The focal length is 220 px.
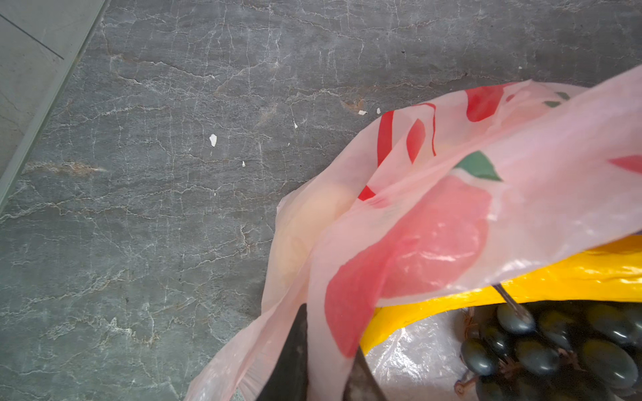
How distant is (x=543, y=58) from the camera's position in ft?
0.664

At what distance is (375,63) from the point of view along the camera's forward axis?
0.666ft

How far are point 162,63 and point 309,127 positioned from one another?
0.149 meters

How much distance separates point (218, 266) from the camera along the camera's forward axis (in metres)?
0.173

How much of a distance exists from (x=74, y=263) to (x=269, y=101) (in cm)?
19.7

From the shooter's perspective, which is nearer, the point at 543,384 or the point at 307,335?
the point at 307,335

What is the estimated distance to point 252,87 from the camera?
20.1cm

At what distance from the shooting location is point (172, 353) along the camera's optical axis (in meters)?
0.163

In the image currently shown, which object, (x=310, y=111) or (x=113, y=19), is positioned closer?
(x=310, y=111)

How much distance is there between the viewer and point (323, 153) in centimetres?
18.8

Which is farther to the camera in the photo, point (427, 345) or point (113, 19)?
point (113, 19)

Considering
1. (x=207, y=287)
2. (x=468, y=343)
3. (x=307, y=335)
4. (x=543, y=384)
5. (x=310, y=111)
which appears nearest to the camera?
(x=307, y=335)

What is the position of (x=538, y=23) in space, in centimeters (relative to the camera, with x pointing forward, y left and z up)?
(20.9, -20.4, 14.7)

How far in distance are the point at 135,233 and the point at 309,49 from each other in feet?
0.681

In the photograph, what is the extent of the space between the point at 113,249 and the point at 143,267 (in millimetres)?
29

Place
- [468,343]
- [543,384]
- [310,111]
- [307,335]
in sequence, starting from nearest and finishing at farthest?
[307,335]
[543,384]
[468,343]
[310,111]

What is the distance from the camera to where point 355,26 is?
0.211 meters

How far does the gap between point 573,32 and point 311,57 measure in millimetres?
244

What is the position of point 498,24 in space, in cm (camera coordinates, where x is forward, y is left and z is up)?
(20.9, -16.6, 14.6)

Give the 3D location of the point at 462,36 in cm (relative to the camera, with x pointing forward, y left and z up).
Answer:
(20.7, -13.1, 13.4)

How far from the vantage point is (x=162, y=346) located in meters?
0.164

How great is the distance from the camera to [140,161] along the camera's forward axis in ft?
0.623

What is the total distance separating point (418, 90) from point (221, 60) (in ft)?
0.591
